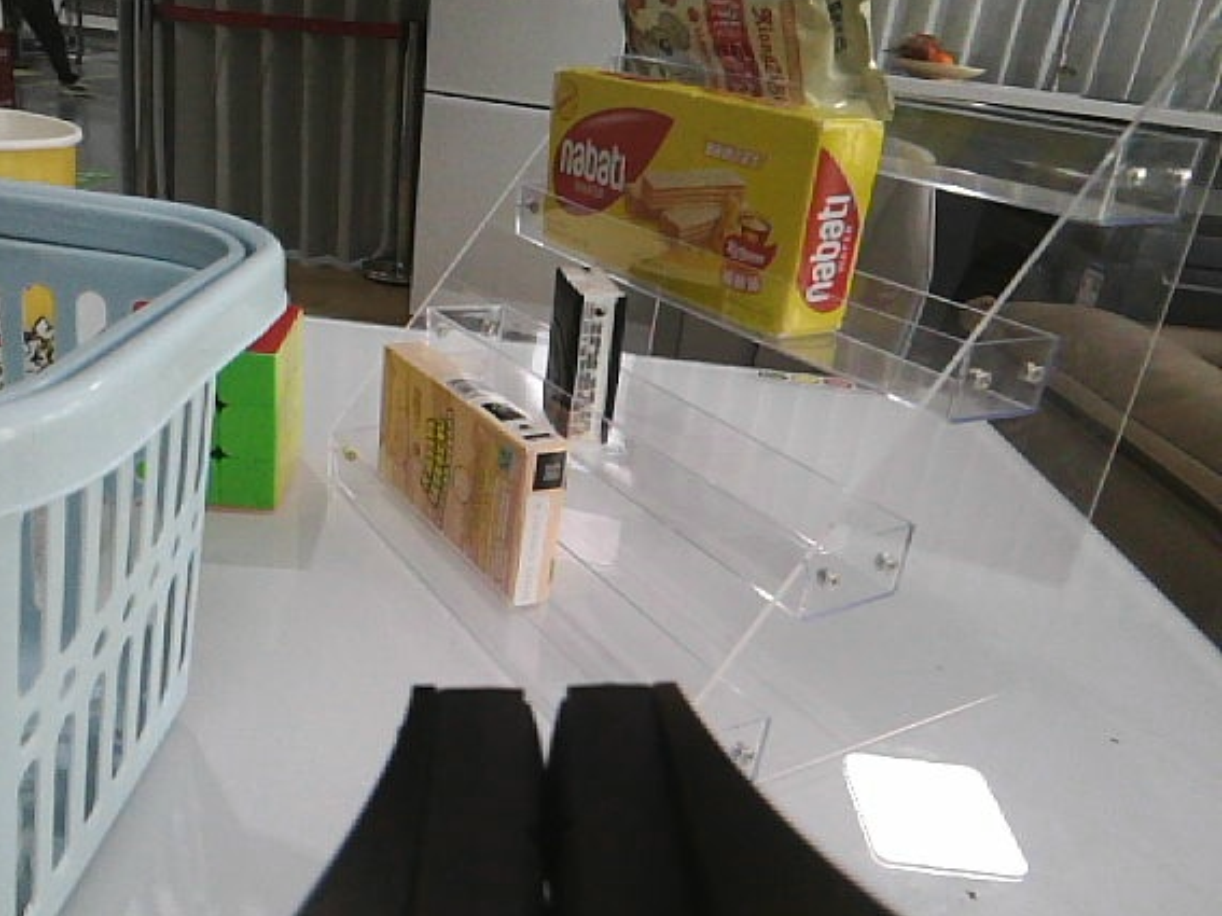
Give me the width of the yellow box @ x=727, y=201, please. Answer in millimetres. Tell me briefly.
In reality, the yellow box @ x=727, y=201 is 91 millimeters wide.
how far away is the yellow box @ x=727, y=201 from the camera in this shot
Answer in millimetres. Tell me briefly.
The yellow box @ x=727, y=201 appears at a camera distance of 468 millimeters.
